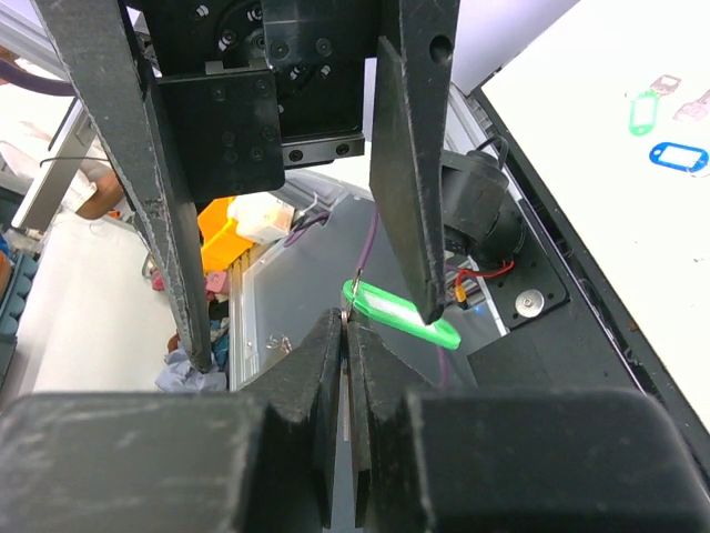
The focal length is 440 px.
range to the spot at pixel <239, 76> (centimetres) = 15
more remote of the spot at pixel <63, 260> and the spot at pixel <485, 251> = spot at pixel <63, 260>
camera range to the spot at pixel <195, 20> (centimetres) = 14
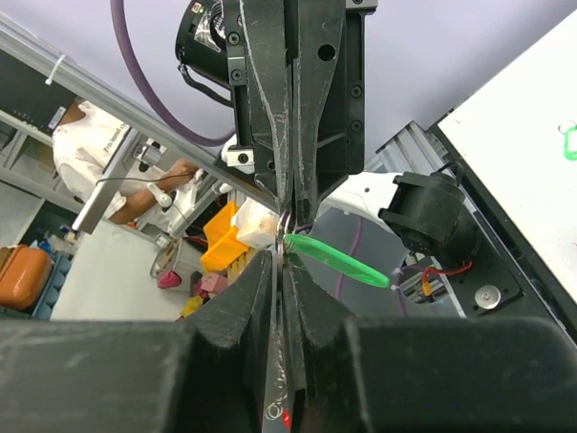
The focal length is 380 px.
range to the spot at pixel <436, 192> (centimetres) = 42
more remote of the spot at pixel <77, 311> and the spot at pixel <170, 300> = spot at pixel <170, 300>
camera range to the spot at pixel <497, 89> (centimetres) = 60
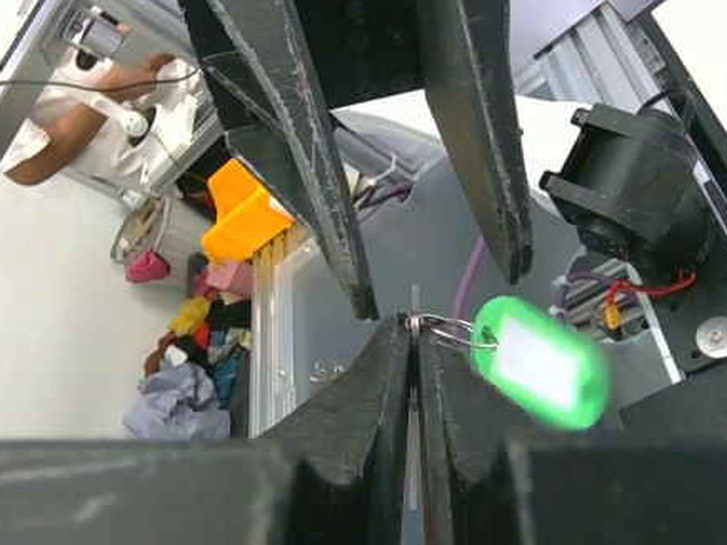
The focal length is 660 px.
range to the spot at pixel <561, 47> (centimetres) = 66
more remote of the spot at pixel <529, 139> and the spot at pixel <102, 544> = spot at pixel <529, 139>
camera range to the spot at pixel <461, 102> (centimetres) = 14
